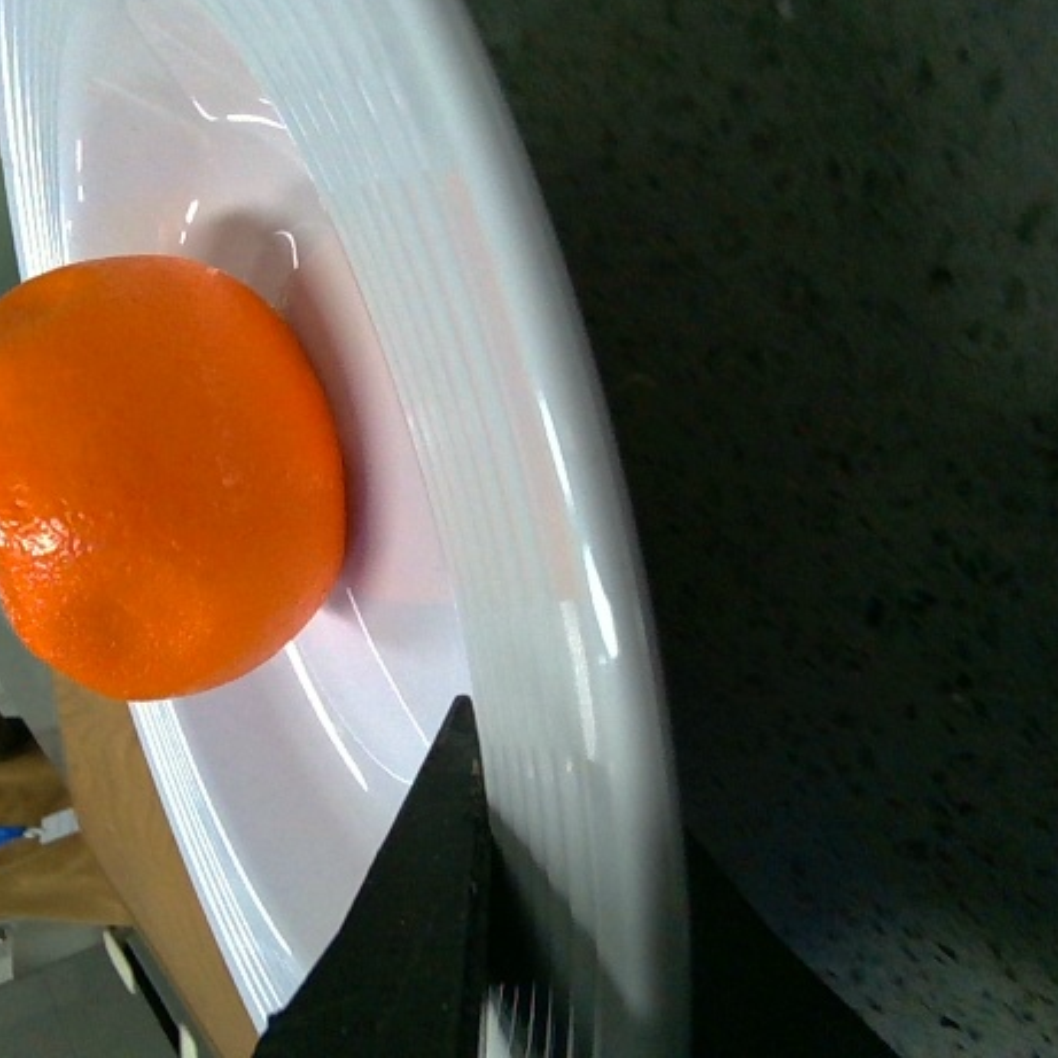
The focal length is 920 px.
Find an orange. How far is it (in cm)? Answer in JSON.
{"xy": [145, 432], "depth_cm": 12.8}
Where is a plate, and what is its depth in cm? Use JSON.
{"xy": [288, 122], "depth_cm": 7.2}
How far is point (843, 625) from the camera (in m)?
0.108
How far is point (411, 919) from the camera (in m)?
0.068
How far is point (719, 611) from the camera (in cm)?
12.4
